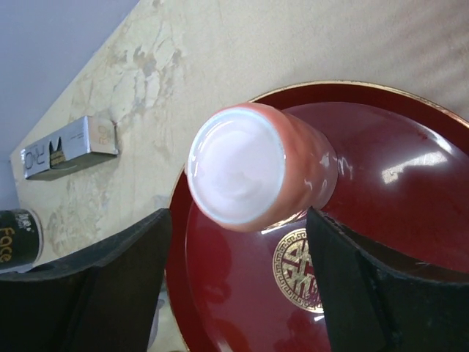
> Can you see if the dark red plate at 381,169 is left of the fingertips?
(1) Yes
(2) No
2
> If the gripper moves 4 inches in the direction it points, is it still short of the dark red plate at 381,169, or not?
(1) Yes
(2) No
2
